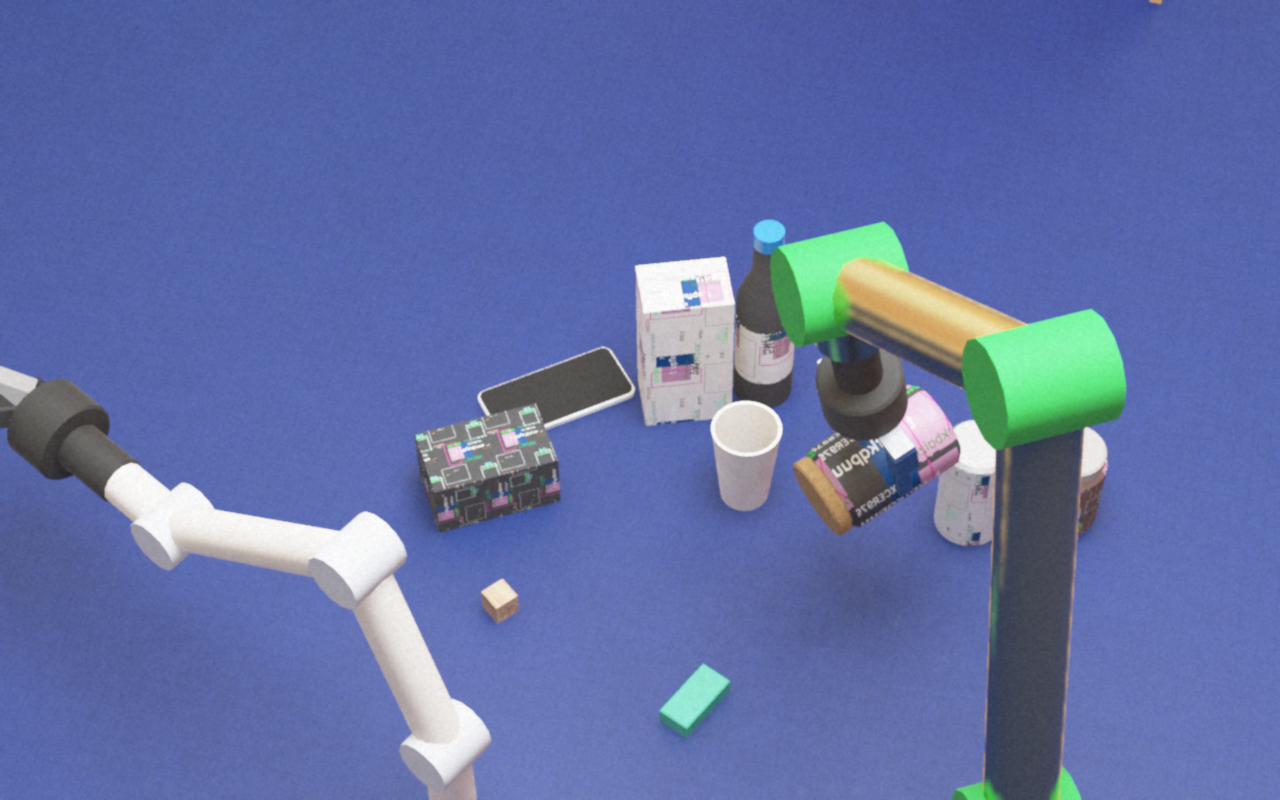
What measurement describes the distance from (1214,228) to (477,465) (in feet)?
2.879

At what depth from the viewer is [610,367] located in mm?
2391

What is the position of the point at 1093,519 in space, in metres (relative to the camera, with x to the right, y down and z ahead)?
(0.444, 0.117, 2.247)

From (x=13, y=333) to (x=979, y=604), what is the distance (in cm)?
105.7

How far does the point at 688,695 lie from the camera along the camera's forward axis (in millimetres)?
2117

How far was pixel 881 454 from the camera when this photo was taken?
200.3 cm

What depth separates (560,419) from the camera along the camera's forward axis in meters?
2.347

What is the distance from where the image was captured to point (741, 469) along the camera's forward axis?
87.26 inches

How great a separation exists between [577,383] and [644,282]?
7.08 inches

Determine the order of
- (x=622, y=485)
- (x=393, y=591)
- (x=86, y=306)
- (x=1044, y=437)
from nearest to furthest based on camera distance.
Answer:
1. (x=1044, y=437)
2. (x=393, y=591)
3. (x=622, y=485)
4. (x=86, y=306)

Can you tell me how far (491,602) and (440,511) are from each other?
0.116m

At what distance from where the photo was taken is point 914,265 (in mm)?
2492

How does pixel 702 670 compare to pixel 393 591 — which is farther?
pixel 702 670

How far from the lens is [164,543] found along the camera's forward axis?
195.1 cm

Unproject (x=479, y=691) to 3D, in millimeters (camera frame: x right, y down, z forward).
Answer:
(-150, 273, 2145)

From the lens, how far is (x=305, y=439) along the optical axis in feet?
7.692

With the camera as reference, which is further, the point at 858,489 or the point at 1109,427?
the point at 1109,427
